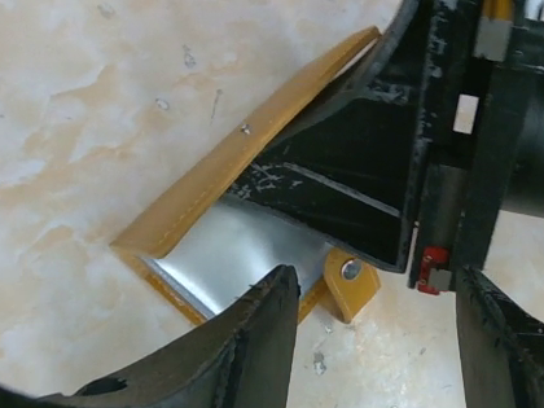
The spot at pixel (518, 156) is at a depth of 14.4 cm.
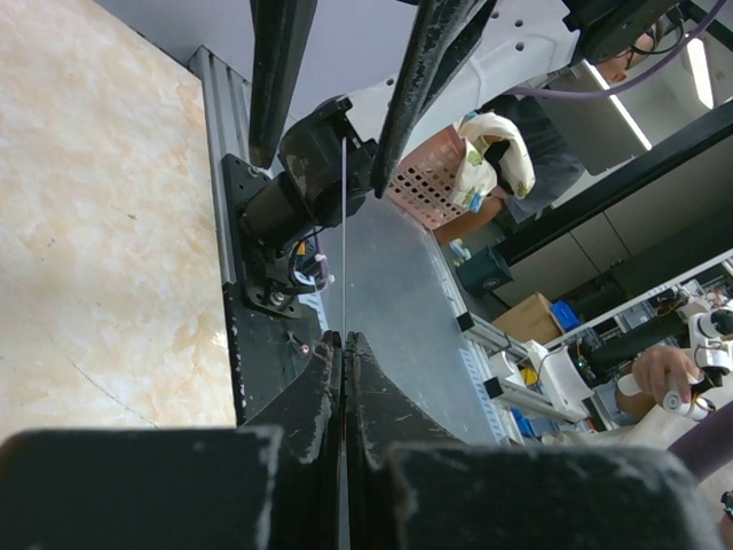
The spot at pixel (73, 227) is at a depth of 32.7 cm.
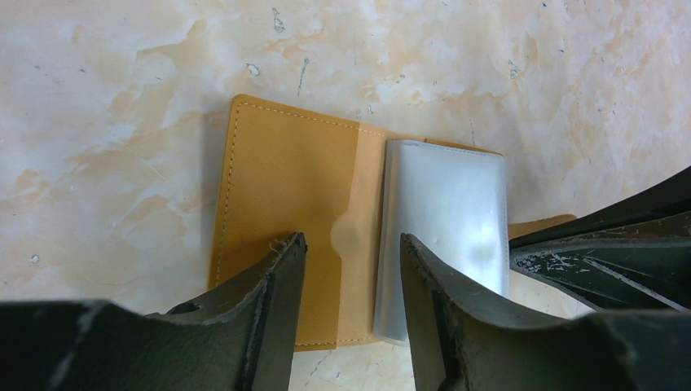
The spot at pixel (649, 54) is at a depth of 31.2 cm.
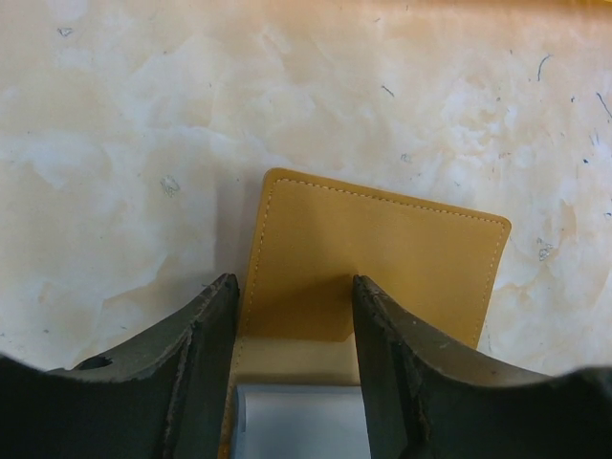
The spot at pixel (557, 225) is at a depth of 22.3 cm.
